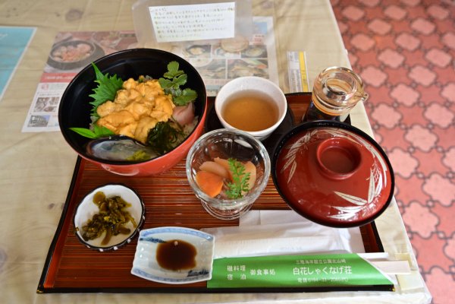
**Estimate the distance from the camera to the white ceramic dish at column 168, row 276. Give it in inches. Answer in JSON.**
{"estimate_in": 16.0}

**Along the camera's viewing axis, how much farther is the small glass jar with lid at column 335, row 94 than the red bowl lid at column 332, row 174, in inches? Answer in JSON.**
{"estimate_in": 2.4}

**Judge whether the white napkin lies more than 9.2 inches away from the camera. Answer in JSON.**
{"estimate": true}

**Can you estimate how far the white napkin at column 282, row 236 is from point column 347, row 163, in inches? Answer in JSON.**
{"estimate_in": 4.1}

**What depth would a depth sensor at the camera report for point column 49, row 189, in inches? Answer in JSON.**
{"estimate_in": 19.3}

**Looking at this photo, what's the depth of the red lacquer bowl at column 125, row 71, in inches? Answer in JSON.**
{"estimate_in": 19.7}

